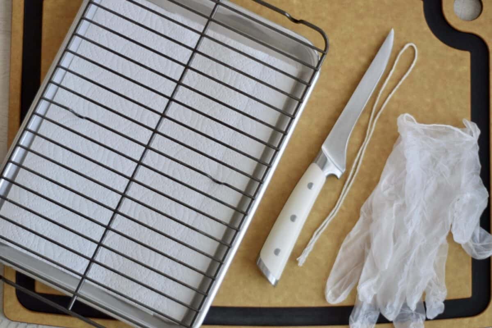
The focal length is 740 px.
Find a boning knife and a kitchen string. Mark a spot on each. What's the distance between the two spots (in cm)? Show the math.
Boning knife: pixel (319, 173), depth ≈ 73.9 cm
Kitchen string: pixel (360, 153), depth ≈ 76.3 cm
Difference across the image ≈ 4.9 cm
Depth difference = 76.3 − 73.9 = 2.4 cm
Distance = √(difference across the image² + depth difference²) = √(4.9² + 2.4²) = 5.5 cm
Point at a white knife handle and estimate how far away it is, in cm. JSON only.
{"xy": [290, 224], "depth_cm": 72.9}
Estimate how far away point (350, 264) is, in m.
0.757
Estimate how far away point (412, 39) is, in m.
0.775
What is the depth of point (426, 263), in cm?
75.1
